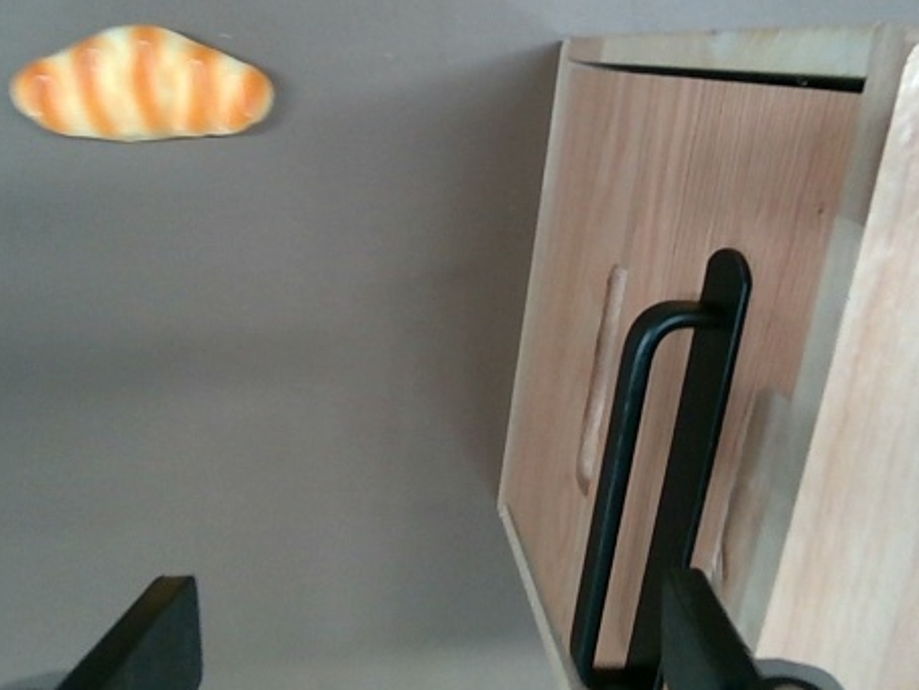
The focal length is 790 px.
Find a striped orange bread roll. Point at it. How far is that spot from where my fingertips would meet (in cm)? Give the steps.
Where the fingertips would meet: at (426, 547), depth: about 16.3 cm
Striped orange bread roll: at (140, 84), depth: about 42.9 cm
Forward = object depth - fingertip depth = 42.9 - 16.3 = 26.6 cm
Right of the fingertips: about -17.6 cm
Down from the fingertips: about -16.8 cm
Distance = sqrt(forward^2 + right^2 + down^2) = sqrt(26.6^2 + (-17.6)^2 + (-16.8)^2) = 36.0 cm
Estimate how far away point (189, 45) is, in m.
0.439
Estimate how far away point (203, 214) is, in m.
0.488
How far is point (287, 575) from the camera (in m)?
0.575
